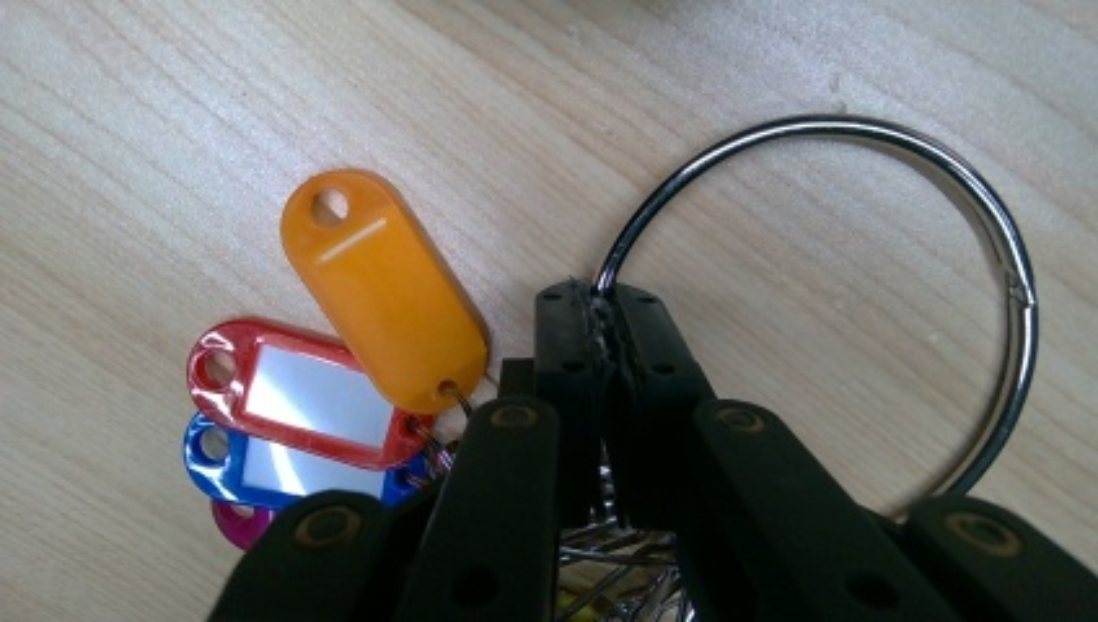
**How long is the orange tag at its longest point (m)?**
0.045

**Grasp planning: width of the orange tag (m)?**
0.022

